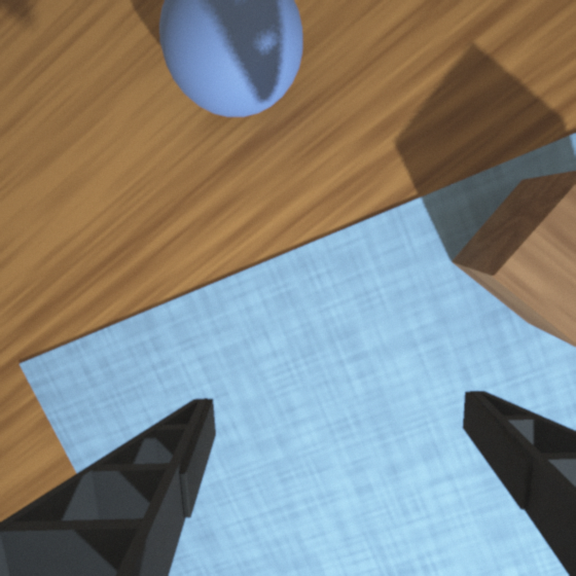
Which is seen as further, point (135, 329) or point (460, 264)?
point (135, 329)

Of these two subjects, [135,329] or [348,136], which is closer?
[348,136]

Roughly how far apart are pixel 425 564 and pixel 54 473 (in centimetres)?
21.5

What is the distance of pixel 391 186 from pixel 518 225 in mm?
61

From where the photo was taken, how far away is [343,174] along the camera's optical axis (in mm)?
206

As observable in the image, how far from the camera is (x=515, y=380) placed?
0.710 ft

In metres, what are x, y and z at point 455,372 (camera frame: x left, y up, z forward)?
(-0.085, -0.043, 0.218)

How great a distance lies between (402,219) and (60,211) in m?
0.172

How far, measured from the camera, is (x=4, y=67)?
0.207 meters

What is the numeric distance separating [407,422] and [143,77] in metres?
0.217

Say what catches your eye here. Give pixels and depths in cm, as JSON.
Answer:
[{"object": "ball", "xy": [231, 51], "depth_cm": 15.0}, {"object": "cube", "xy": [531, 254], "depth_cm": 15.8}]

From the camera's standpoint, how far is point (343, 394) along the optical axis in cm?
22.3

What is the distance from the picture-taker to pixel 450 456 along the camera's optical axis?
0.225 meters

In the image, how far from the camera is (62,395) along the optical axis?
233mm

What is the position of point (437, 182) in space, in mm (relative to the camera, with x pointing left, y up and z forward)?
(-72, 50, 204)

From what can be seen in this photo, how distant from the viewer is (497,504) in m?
0.228

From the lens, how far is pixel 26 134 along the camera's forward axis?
0.212 metres
